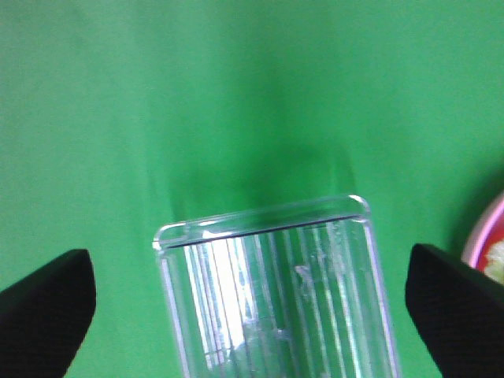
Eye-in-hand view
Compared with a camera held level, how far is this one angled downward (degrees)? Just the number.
86
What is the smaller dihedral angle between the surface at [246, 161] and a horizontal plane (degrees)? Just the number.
0
